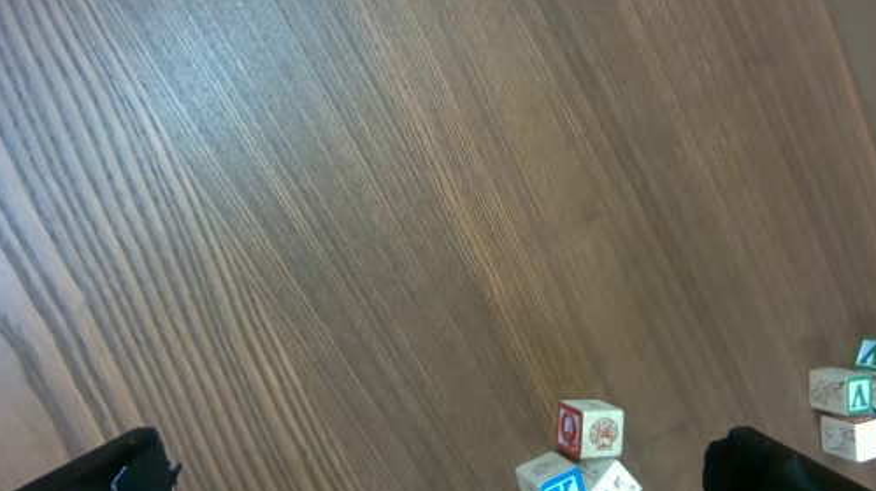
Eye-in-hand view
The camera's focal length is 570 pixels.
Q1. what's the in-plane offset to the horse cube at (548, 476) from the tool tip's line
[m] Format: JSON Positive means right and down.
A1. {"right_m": 0.062, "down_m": 0.198}

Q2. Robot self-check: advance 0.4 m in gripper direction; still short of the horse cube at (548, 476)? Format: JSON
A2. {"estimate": false}

